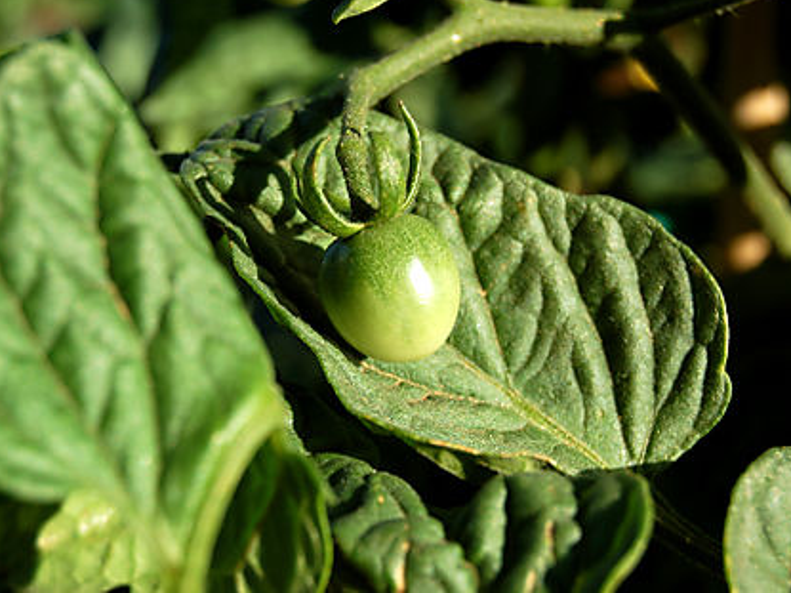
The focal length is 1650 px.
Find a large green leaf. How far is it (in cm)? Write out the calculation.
Position in the image: (527, 313)
Opposite edges: (183, 172), (725, 405)
Size in pixels = √((725 - 183)² + (405 - 172)²) = 590 px
True size ≈ 7.9 cm
Distance = focal length × true size / size in pixels = 1650 × 7.9 / 590 = 22.1 cm
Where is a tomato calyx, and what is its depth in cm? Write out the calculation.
Position in the image: (363, 180)
Opposite edges: (307, 214), (420, 143)
Size in pixels = √((420 - 307)² + (214 - 143)²) = 133 px
True size ≈ 1.7 cm
Distance = focal length × true size / size in pixels = 1650 × 1.7 / 133 = 21.1 cm
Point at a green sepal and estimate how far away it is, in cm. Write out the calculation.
Position in the image: (321, 201)
Opposite edges: (305, 159), (340, 237)
Size in pixels = √((340 - 305)² + (237 - 159)²) = 85 px
True size ≈ 1.1 cm
Distance = focal length × true size / size in pixels = 1650 × 1.1 / 85 = 21.4 cm
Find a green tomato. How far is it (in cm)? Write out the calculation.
Position in the image: (391, 288)
Opposite edges: (368, 225), (416, 359)
Size in pixels = √((416 - 368)² + (359 - 225)²) = 142 px
True size ≈ 1.8 cm
Distance = focal length × true size / size in pixels = 1650 × 1.8 / 142 = 20.9 cm
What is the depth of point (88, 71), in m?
0.172
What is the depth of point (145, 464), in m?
0.163
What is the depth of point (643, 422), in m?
0.219
